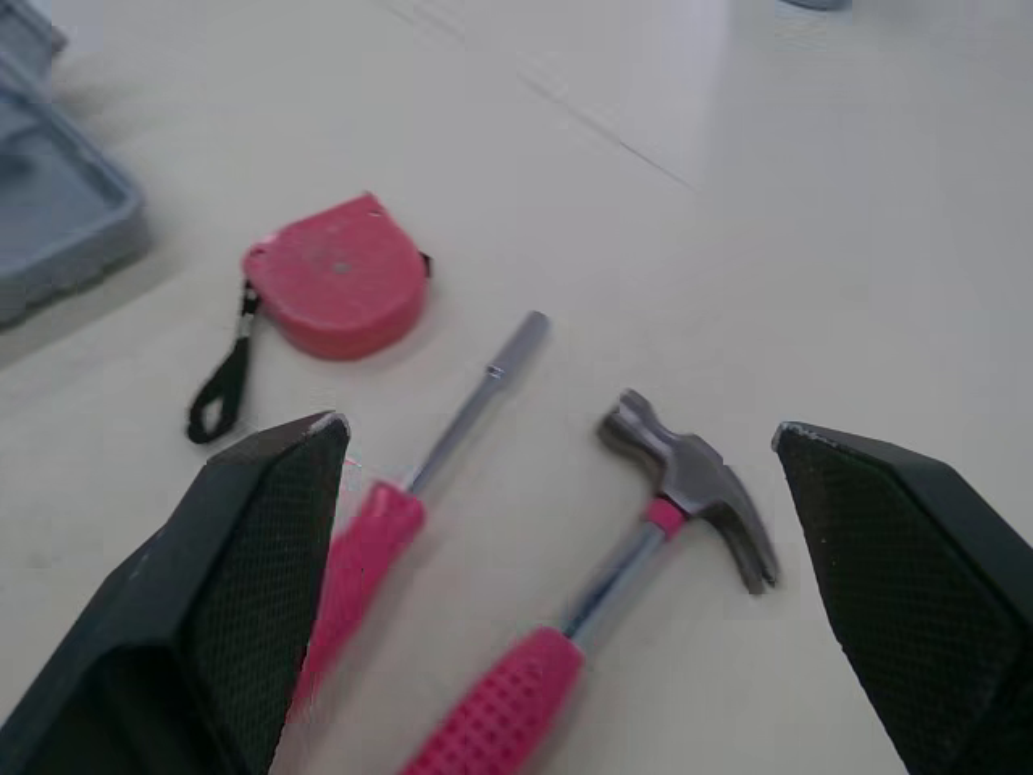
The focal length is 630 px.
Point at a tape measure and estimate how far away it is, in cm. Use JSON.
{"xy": [339, 278], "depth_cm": 22.1}
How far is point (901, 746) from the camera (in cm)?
7.2
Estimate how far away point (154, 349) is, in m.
0.208
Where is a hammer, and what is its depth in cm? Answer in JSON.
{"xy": [501, 722], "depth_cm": 15.7}
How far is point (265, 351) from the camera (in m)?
0.215
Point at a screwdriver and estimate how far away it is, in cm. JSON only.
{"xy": [389, 520], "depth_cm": 17.8}
